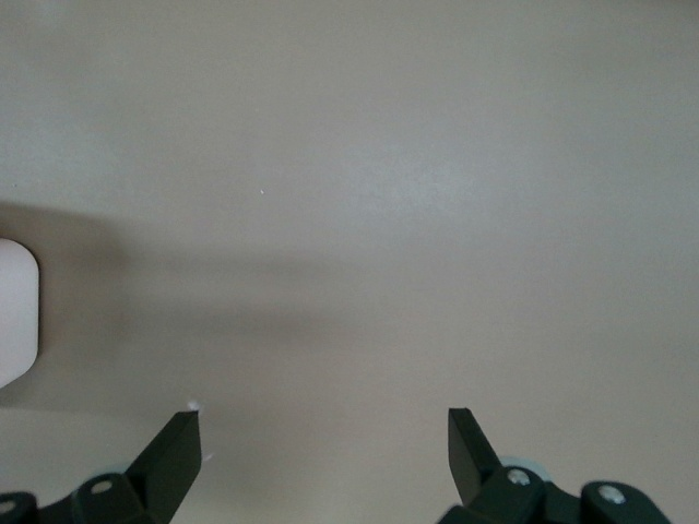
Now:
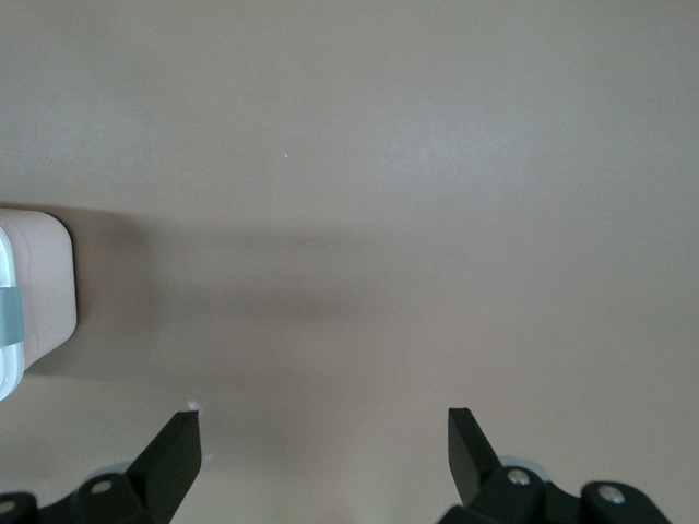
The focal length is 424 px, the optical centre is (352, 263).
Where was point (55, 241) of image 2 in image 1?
[20, 268]
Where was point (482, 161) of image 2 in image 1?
[449, 202]
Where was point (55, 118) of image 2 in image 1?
[28, 145]
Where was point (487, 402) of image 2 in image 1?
hidden
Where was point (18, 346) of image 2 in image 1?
out of view
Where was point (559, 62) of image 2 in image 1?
[519, 116]
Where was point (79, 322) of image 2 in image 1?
[40, 352]
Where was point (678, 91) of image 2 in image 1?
[622, 147]
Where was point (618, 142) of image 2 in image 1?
[572, 190]
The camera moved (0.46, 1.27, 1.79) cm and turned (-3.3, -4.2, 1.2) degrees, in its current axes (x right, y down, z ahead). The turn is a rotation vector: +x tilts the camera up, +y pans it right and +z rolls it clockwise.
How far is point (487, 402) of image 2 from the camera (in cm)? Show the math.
Same point in image 1: hidden, so can't triangulate
Depth by eye ≈ 60.9 cm
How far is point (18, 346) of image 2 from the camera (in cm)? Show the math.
Same point in image 1: out of view, so can't triangulate
Depth by eye ≈ 47.9 cm
